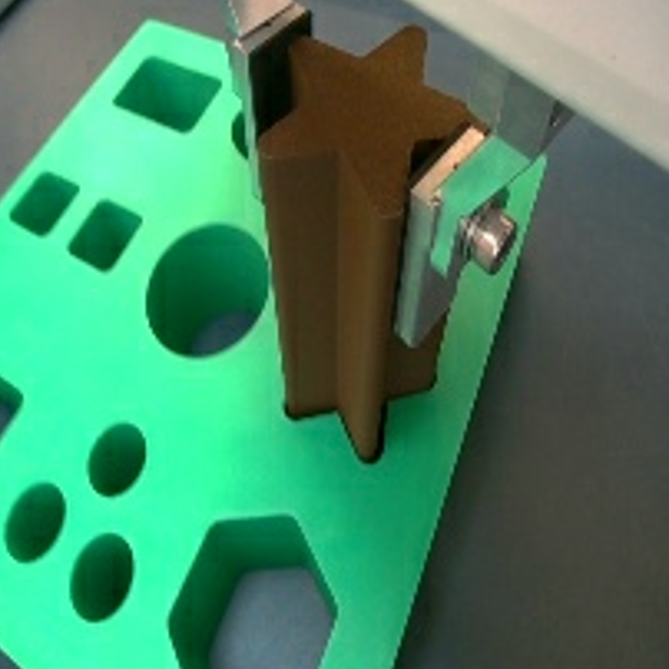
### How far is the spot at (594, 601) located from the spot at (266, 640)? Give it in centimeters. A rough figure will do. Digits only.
13

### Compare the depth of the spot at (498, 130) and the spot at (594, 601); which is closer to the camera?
spot at (498, 130)

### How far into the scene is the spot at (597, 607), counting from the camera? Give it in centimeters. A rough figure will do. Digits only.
20

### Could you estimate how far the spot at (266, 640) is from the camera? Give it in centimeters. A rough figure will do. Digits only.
20

